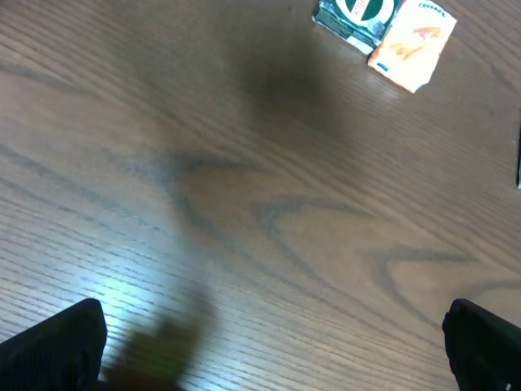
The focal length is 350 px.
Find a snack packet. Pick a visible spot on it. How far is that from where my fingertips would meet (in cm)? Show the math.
Where the fingertips would meet: at (267, 321), depth ~ 9.5 cm
Snack packet: at (405, 58), depth ~ 29.7 cm
Forward = object depth - fingertip depth = 29.7 - 9.5 = 20.2 cm
Right of the fingertips ~ 11.5 cm
Down from the fingertips ~ -15.1 cm
Straight-line distance = sqrt(forward**2 + right**2 + down**2) = sqrt(20.2**2 + 11.5**2 + (-15.1)**2) = 27.7 cm
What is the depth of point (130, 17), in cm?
27.0
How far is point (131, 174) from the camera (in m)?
0.262
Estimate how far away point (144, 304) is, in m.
0.259
